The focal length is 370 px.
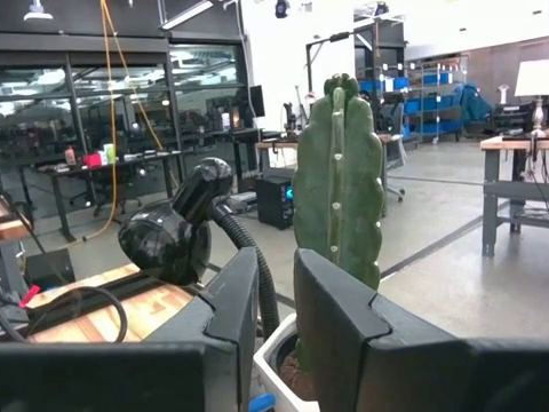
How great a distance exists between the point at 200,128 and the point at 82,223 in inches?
75.97

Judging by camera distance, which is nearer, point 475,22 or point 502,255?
point 502,255

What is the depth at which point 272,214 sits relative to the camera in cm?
379.4

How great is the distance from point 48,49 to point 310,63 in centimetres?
292.3

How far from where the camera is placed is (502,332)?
1.904 metres

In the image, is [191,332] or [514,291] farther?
[514,291]

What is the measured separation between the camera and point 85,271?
2.922 metres

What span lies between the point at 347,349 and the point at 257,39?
200.51 inches

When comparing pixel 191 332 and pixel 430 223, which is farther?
pixel 430 223

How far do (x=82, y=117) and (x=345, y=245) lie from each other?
15.779ft

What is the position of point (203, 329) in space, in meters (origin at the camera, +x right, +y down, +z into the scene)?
(-0.012, 0.020, 0.061)

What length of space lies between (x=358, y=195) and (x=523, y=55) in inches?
232.55

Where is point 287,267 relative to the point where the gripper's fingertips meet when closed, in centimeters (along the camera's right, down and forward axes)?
(9.1, 44.5, 273.8)

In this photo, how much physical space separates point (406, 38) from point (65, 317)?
5989 millimetres

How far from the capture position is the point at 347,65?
4318 mm

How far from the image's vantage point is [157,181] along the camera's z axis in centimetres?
458.4

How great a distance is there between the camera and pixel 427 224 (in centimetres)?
351.7

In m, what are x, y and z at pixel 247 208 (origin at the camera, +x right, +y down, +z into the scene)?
(-0.324, 0.032, 4.373)

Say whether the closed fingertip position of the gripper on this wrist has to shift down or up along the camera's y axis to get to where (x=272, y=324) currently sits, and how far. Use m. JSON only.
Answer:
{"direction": "down", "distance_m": 0.116}

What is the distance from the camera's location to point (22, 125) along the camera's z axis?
4.041 m

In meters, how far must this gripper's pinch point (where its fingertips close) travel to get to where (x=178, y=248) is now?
0.368

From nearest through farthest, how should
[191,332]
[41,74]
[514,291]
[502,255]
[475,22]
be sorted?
[191,332], [514,291], [502,255], [41,74], [475,22]

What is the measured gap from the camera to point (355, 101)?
0.878 feet

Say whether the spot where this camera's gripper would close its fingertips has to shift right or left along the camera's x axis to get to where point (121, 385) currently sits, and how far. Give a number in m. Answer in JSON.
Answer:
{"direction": "left", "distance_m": 0.017}

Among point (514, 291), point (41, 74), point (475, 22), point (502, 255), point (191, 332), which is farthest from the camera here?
point (475, 22)

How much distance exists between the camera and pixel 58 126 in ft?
13.933

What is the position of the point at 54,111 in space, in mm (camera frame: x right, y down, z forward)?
(-2605, -1117, 4192)
